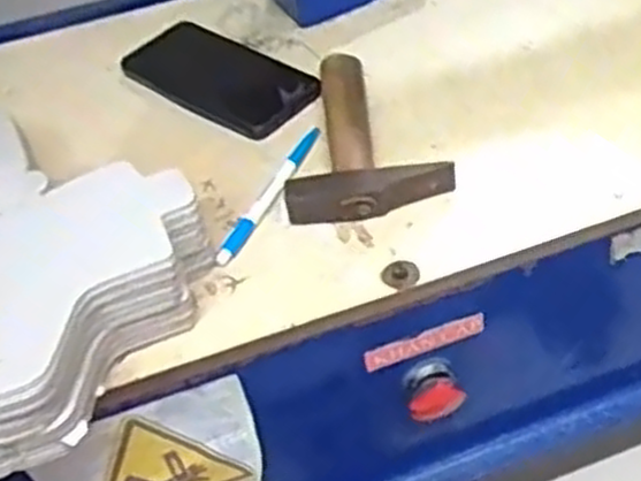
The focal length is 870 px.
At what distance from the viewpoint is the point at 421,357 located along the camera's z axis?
1.828ft

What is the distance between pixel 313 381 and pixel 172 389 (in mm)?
88

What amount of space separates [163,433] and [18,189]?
17.4 cm

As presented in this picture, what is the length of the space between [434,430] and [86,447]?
239 millimetres

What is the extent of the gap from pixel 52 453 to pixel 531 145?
0.364 m

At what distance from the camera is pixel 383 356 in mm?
544

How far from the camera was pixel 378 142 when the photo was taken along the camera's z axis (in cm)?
64.7

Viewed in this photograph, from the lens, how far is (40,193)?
558mm

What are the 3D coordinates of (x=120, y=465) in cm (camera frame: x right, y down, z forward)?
(-11.7, 13.5, 53.6)

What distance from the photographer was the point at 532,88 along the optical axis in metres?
0.641

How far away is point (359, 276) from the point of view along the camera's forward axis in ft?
1.818

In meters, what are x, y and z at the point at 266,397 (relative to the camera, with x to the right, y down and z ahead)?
(-0.031, 0.097, 0.538)

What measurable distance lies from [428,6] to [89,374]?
44.4cm

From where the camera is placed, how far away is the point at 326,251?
0.573 m

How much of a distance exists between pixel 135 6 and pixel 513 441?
0.514 meters

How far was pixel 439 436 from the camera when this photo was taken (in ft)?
2.040

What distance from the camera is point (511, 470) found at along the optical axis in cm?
68.3

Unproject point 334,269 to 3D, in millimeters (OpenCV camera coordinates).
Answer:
(11, 19, 564)
